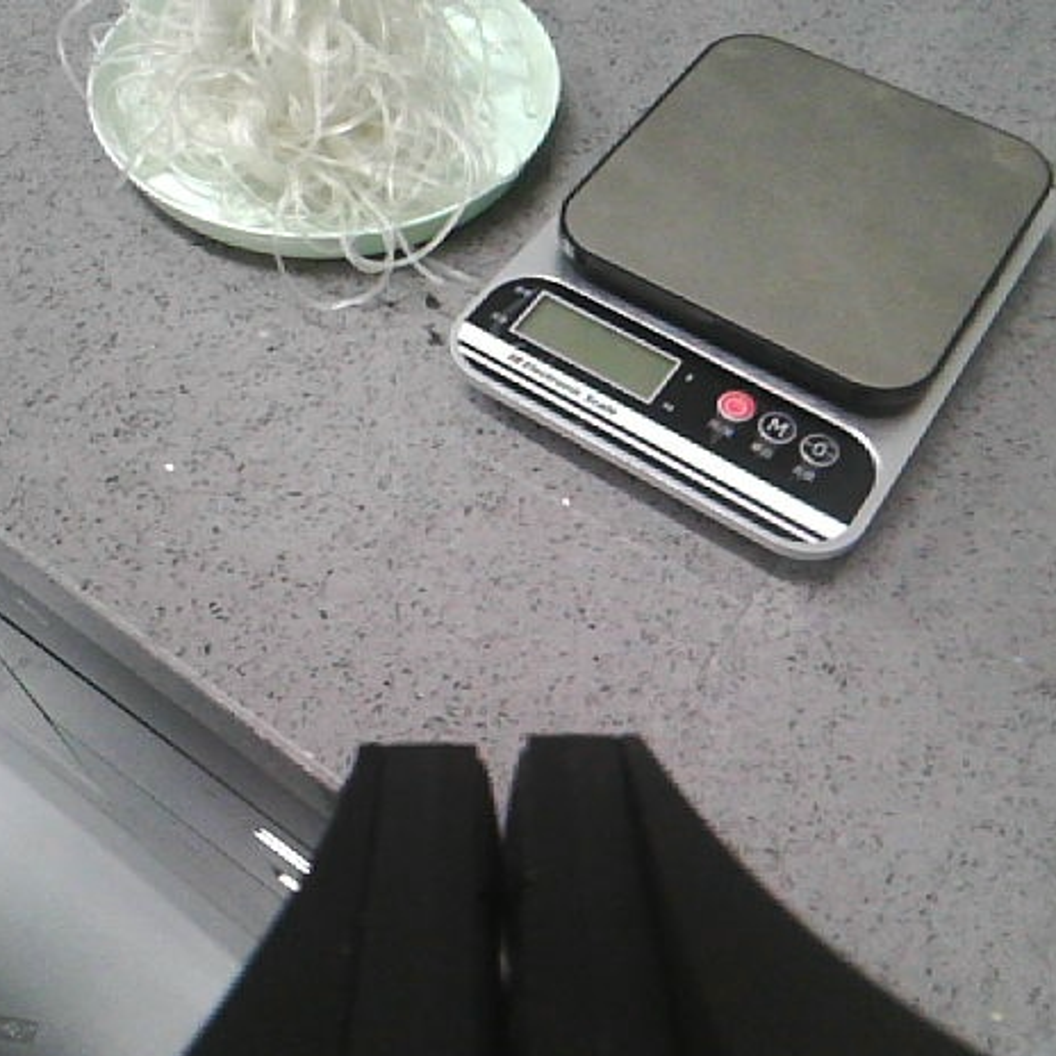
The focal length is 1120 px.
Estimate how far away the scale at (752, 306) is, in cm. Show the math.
Real size ≈ 14.1 cm
Opposite edges: (594, 170), (953, 386)
Size in the image = sqrt((953 - 594)^2 + (386 - 170)^2) = 419 px
Distance from the camera = focal length * real size / size in the image = 1120 * 14.1 / 419 = 37.7 cm
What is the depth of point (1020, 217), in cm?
38.9
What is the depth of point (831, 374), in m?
0.351
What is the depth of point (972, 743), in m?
0.323
